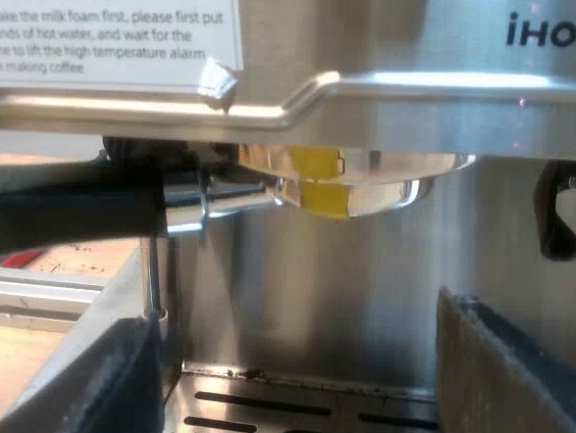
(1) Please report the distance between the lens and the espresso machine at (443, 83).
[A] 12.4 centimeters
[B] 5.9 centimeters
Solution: [A]
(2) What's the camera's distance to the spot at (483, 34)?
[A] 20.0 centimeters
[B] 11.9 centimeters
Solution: [B]
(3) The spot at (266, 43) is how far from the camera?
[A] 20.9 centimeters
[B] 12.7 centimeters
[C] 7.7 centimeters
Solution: [B]
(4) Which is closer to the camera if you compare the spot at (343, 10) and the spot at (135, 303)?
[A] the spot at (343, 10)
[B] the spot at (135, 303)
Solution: [A]
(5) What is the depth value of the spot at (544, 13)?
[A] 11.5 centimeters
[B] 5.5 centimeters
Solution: [A]
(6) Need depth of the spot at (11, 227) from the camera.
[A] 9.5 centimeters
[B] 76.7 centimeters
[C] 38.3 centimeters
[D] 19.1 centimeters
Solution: [D]
